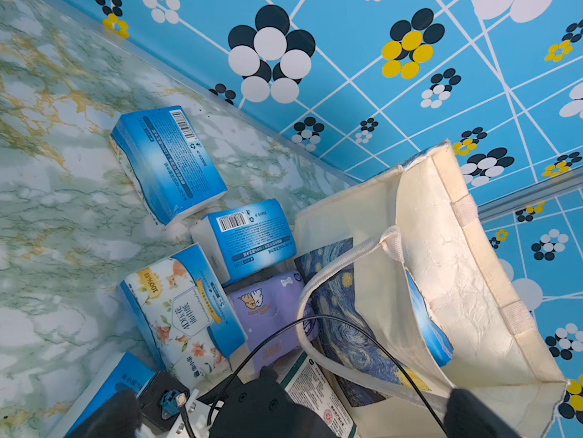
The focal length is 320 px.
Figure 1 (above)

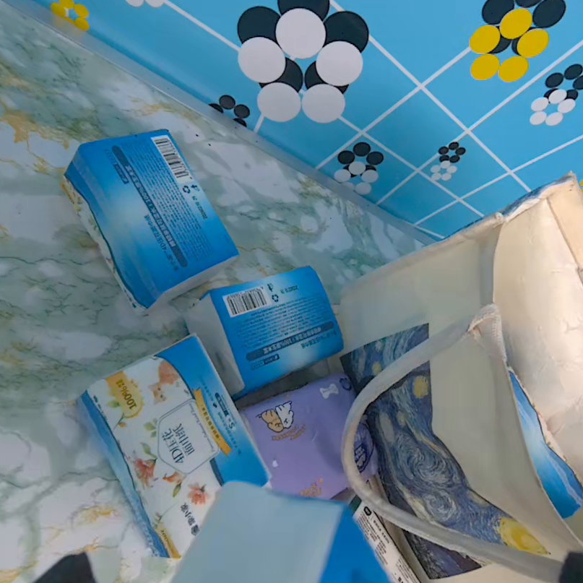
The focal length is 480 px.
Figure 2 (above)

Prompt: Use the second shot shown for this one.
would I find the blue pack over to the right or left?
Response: left

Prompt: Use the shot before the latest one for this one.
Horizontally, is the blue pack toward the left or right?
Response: left

